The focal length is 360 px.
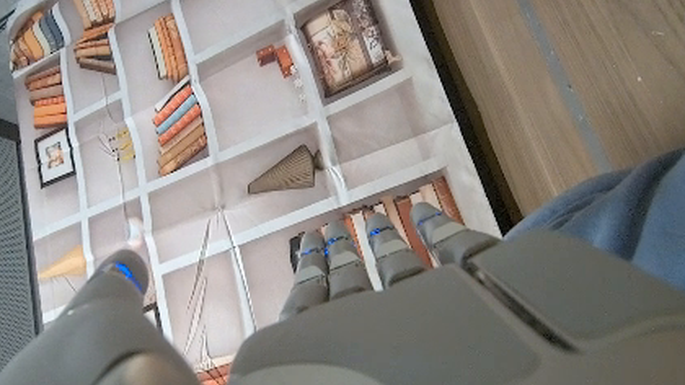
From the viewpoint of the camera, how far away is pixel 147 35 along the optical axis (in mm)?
692

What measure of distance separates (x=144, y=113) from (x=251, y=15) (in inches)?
10.79

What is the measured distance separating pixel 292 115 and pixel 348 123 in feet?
0.329

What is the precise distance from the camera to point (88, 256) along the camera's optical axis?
628 mm

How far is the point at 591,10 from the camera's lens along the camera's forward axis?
0.298 m

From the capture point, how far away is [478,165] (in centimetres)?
58.3

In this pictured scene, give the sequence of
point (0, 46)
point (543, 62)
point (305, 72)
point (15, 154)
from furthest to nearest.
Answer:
point (15, 154)
point (0, 46)
point (305, 72)
point (543, 62)

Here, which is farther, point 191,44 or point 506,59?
point 191,44

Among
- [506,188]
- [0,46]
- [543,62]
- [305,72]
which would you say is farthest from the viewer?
[0,46]

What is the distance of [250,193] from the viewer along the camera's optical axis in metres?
0.612

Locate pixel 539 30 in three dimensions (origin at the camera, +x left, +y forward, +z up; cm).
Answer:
(-17.0, 36.6, 13.3)

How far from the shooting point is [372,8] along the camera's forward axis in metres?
0.624

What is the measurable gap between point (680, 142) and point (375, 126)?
0.381 meters

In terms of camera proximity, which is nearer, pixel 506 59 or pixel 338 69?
pixel 506 59

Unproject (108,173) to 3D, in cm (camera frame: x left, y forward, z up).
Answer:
(47.3, 66.3, 3.6)

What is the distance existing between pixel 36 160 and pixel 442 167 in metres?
0.819

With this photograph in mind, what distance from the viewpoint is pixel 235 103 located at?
2.151 ft

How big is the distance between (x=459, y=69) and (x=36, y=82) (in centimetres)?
88.4

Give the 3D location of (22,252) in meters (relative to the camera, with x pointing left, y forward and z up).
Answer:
(1.275, 1.239, -0.217)

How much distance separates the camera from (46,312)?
618 millimetres

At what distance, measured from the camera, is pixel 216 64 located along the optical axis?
26.12 inches

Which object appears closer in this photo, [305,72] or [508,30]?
[508,30]

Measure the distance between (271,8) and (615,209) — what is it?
24.41 inches
